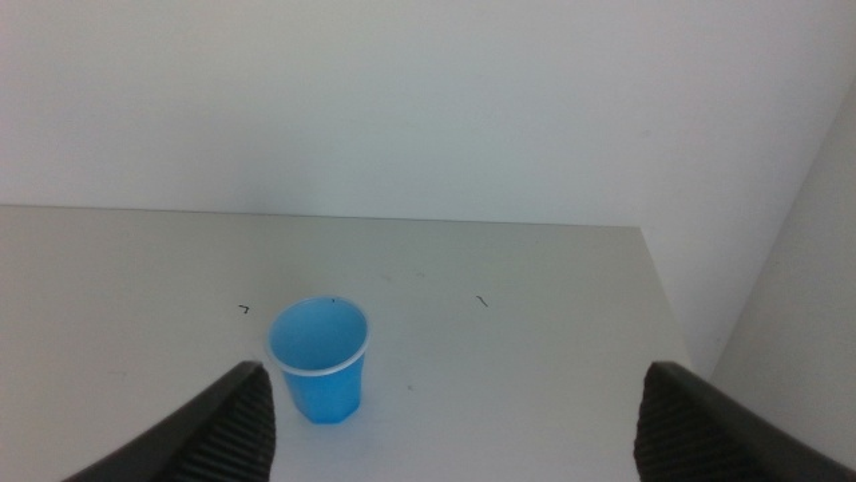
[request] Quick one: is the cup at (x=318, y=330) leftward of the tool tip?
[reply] yes
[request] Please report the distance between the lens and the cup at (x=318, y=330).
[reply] 17.7 inches
